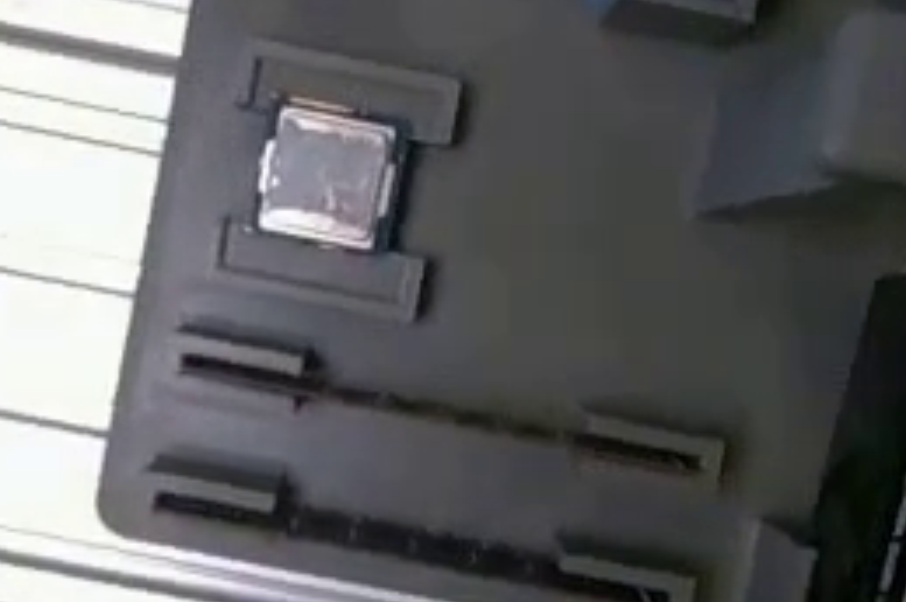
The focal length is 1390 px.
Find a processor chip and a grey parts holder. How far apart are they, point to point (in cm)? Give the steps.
Processor chip: pixel (323, 162), depth ~ 35.4 cm
Grey parts holder: pixel (550, 404), depth ~ 36.9 cm
Offset across the image ~ 8.6 cm
Depth offset = 36.9 - 35.4 = 1.5 cm
Total distance = sqrt(offset across the image**2 + depth offset**2) = sqrt(8.6**2 + 1.5**2) = 8.7 cm
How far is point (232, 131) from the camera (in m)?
0.36
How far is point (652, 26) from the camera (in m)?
0.35
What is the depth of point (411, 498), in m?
0.37
